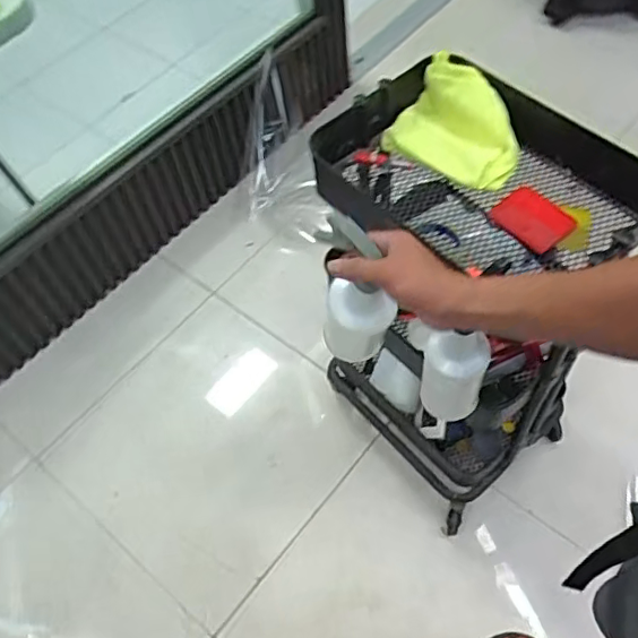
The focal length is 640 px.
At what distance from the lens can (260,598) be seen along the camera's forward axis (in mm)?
1266

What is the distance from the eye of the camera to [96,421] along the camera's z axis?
5.022 ft

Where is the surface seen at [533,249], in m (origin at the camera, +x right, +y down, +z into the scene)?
(0.297, -0.096, 0.886)

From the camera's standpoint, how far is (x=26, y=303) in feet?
5.130

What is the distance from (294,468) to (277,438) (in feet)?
0.273

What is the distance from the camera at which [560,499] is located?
1.359 metres

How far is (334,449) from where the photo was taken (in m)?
1.459

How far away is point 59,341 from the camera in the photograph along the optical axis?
1726 mm

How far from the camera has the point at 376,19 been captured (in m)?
2.117

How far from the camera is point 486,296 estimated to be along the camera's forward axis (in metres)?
0.554

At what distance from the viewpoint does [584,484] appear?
1.364m

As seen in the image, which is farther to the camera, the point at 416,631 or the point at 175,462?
the point at 175,462

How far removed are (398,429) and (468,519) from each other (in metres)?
0.235

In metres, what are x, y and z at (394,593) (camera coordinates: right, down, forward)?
(0.149, 0.543, 1.263)

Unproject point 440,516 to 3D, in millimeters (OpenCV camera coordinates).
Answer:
(257, 416, 1348)

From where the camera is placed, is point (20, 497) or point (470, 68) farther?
point (20, 497)

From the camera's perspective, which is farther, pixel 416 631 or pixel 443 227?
pixel 416 631

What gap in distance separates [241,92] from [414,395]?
87.9 cm

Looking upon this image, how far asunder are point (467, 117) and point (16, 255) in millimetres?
1037

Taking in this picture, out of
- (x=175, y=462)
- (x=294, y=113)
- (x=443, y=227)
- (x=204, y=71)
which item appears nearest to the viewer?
(x=443, y=227)

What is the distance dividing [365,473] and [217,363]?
493 mm

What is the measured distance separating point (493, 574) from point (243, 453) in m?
0.595

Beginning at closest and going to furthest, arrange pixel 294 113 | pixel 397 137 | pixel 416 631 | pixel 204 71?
1. pixel 397 137
2. pixel 416 631
3. pixel 294 113
4. pixel 204 71
